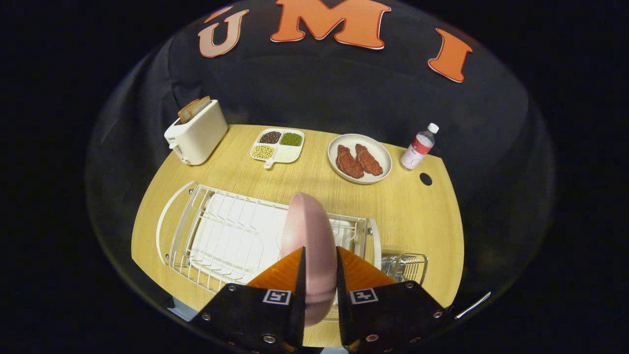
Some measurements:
Is pixel (382,259) located more distant from the camera compared to the pink plate at pixel (309,231)?
Yes.

Distance between the wooden table at pixel (417,221) and the pink plate at pixel (309,231) please
361 mm.

Estimate how far pixel (386,184) lies from pixel (342,188) in the physical scene.
130 mm.

From the camera's point of view, is the wooden table at pixel (417,221) more than 200 mm away?
Yes.

Which one is less deep in the scene, pixel (404,256) or pixel (222,159)?
Pixel (404,256).

Is pixel (386,184) nearer the camera than pixel (188,221) is?
No.

